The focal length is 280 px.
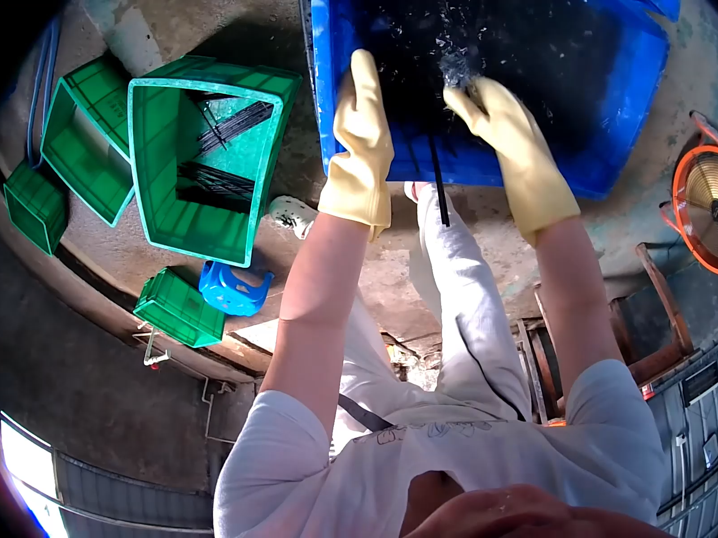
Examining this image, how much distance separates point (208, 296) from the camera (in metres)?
1.123

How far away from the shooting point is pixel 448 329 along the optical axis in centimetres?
49.9

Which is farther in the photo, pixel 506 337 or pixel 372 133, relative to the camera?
pixel 506 337

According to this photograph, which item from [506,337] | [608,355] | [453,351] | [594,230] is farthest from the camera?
[594,230]

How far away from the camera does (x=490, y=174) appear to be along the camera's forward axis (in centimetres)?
33.5

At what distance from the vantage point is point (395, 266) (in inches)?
44.58

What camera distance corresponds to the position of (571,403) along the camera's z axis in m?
0.188

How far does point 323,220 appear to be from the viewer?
292 mm

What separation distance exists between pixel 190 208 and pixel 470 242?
0.847 meters

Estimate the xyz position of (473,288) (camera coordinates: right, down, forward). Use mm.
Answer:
(204, 34, 461)

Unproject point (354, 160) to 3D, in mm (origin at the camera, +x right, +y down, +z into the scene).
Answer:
(-7, -112, 271)

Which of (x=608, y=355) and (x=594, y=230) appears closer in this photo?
(x=608, y=355)

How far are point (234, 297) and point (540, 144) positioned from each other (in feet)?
3.961

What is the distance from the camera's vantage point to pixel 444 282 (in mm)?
535

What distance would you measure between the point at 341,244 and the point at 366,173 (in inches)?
3.08

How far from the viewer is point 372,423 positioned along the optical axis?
1.054ft

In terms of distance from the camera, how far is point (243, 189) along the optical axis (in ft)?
2.588

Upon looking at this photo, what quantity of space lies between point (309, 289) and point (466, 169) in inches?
10.32

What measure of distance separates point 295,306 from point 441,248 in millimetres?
389

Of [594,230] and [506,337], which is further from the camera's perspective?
[594,230]

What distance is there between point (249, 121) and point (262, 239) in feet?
1.815

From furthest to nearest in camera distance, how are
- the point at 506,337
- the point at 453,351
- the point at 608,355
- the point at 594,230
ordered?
the point at 594,230 > the point at 453,351 > the point at 506,337 > the point at 608,355

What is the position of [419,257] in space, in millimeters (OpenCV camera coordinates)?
(150, -28, 674)
